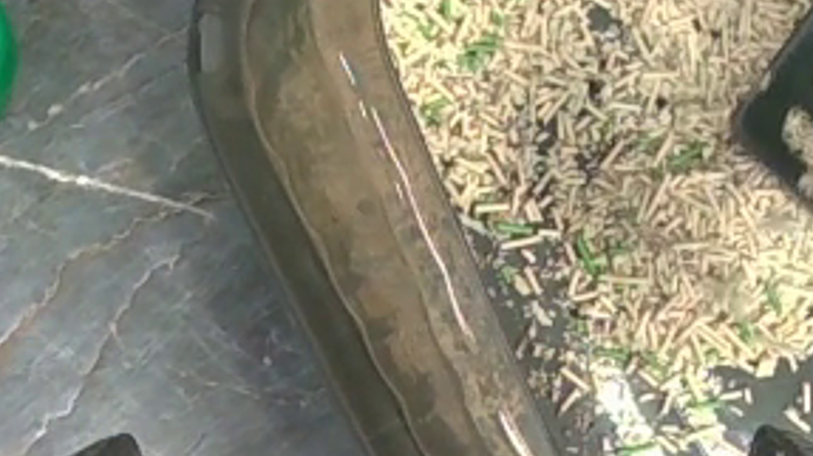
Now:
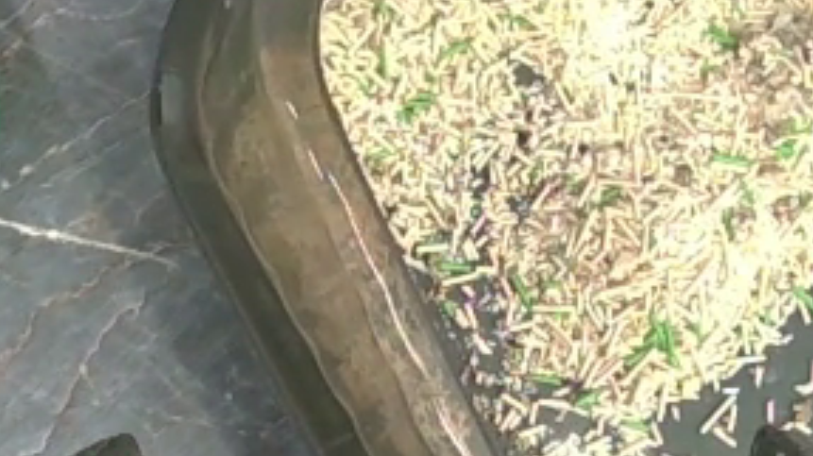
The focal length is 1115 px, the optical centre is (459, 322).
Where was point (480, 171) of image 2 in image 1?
[546, 124]
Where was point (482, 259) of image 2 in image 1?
[546, 221]
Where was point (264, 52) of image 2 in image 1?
out of view
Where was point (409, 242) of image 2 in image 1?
[466, 200]
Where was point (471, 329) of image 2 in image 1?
[531, 297]
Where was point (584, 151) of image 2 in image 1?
[662, 105]
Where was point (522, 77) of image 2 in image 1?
[597, 21]
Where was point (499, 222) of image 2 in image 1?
[566, 181]
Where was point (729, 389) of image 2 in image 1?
[806, 370]
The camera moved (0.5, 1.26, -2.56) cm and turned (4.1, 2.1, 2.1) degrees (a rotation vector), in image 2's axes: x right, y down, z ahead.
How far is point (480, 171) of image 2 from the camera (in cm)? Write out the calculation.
In image 1: (546, 124)
Lens distortion: small
Without the rotation = (546, 124) rotated by (-4.1, -2.1, -2.1) degrees = (499, 203)
Parallax in y = 203 − 171 = 32 px
Pixels from centre = 203 − 322 = -119 px
Depth = (focal length × move down − pixels from centre × move ahead) / parallax = (1115 × 1.26 − (-119) × (-2.56)) / 32 = (1404.9 − 304.64) / 32 = 1100.26 / 32 = 34.4 cm
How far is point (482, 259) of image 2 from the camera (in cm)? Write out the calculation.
In image 1: (546, 221)
Lens distortion: small
Without the rotation = (546, 221) rotated by (-4.1, -2.1, -2.1) degrees = (502, 299)
Parallax in y = 299 − 259 = 40 px
Pixels from centre = 299 − 322 = -23 px
Depth = (focal length × move down − pixels from centre × move ahead) / parallax = (1115 × 1.26 − (-23) × (-2.56)) / 40 = (1404.9 − 58.88) / 40 = 1346.02 / 40 = 33.7 cm
